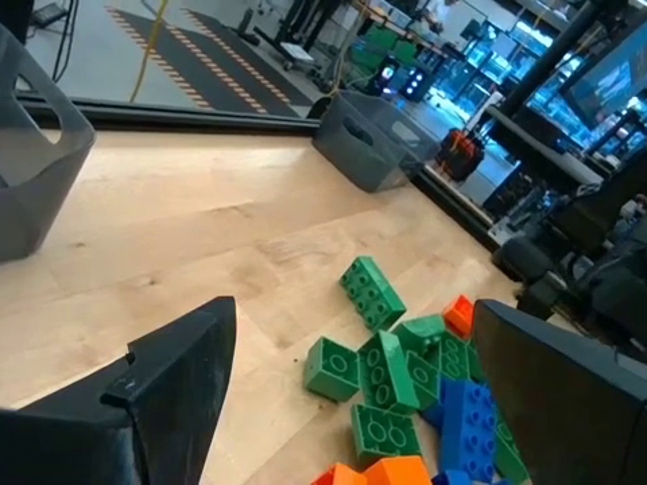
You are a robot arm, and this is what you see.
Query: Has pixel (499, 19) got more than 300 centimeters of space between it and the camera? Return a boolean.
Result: True
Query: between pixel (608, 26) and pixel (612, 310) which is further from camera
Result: pixel (608, 26)
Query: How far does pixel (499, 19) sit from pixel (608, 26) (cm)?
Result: 344.6
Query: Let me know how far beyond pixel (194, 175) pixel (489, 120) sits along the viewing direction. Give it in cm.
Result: 88.0
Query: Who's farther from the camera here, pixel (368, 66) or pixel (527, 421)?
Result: pixel (368, 66)
